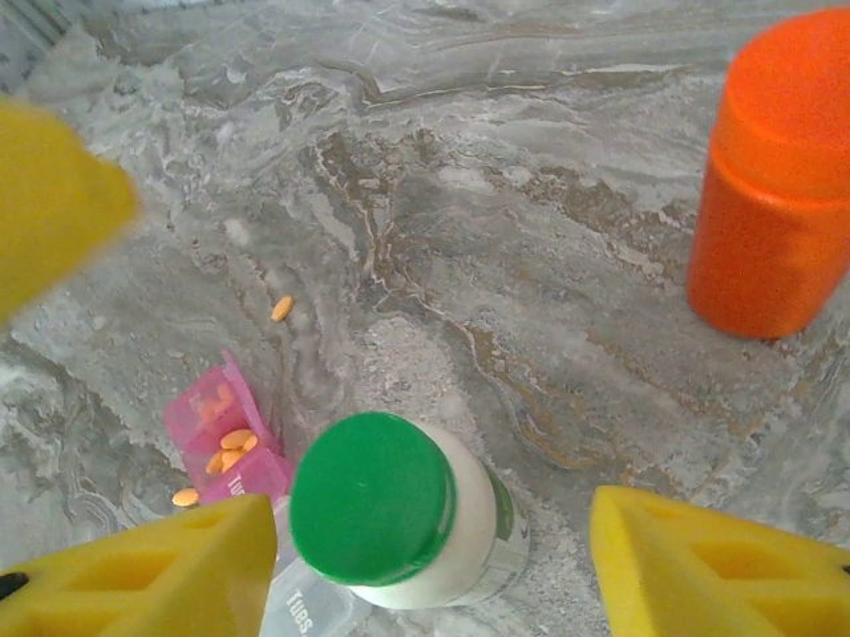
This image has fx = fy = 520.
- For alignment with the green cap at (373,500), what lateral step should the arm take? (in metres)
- 0.013 m to the left.
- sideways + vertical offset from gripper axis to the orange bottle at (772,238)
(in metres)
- 0.102 m to the right, then 0.028 m up.
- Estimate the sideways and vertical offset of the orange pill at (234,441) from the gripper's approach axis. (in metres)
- 0.096 m to the left, then 0.093 m down.
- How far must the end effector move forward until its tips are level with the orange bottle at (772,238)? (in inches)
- About 3.1 in.
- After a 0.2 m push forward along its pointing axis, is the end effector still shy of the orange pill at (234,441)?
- No.
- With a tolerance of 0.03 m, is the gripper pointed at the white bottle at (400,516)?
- Yes.
